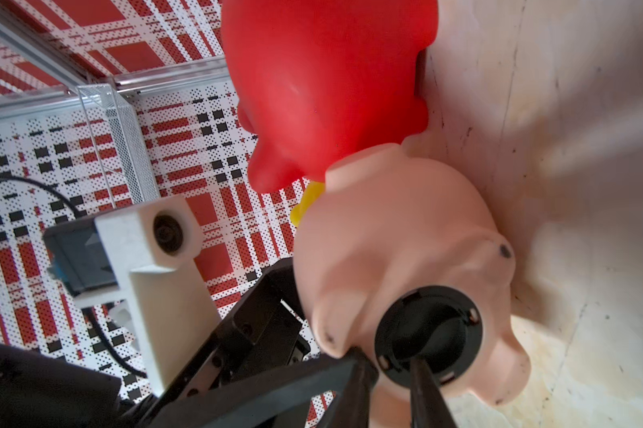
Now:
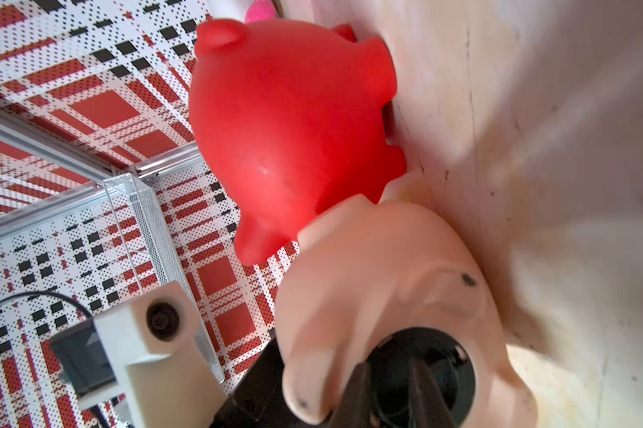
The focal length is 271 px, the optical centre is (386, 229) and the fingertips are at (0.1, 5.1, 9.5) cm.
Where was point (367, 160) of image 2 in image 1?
[396, 108]
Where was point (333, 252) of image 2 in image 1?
[367, 199]
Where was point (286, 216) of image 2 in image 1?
[309, 148]
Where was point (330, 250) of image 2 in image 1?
[364, 196]
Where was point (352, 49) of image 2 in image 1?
out of view
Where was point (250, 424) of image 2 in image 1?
[247, 346]
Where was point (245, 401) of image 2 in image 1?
[243, 325]
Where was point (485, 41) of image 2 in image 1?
out of view
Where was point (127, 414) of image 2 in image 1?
[126, 319]
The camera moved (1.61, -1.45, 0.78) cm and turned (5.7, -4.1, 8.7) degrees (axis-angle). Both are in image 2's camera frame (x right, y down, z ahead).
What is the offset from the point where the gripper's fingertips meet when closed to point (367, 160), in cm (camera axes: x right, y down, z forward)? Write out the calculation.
Same point in image 1: (396, 108)
Lens distortion: small
Corrected for the turn = (396, 108) rotated by (-5.7, 4.1, -8.7) degrees = (399, 137)
Disparity in x = 399 - 367 = 32 px
Pixels from centre = 399 - 386 = 13 px
Depth = (focal length · move right - pixels from centre · move ahead) / disparity = (271 · 1.61 - 13 · 0.78) / 32 = (436.31 - 10.14) / 32 = 426.17 / 32 = 13.3 cm
Right of the camera ≈ -0.9 cm
Down from the camera ≈ -3.2 cm
Offset = (right, down, depth) - fingertips = (-0.9, -3.2, 13.3) - (0.1, 5.1, 9.5) = (-1.0, -8.3, 3.8) cm
Between the fingers? no
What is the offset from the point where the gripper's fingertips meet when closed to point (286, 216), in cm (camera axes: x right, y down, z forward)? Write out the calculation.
Same point in image 1: (309, 148)
Lens distortion: small
Corrected for the turn = (309, 148) rotated by (-5.7, 4.1, -8.7) degrees = (322, 188)
Disparity in x = 322 - 286 = 36 px
Pixels from centre = 322 - 386 = -64 px
Depth = (focal length · move right - pixels from centre · move ahead) / disparity = (271 · 1.61 - (-64) · 0.78) / 36 = (436.31 - (-49.92)) / 36 = 486.23 / 36 = 13.5 cm
Right of the camera = (x - centre x) · depth / focal length = (286 - 386) · 13.5 / 271 = -5.0 cm
Down from the camera = (y - centre y) · depth / focal length = (216 - 229) · 13.5 / 271 = -0.6 cm
Offset = (right, down, depth) - fingertips = (-5.0, -0.6, 13.5) - (0.1, 5.1, 9.5) = (-5.1, -5.7, 4.0) cm
Between the fingers? no
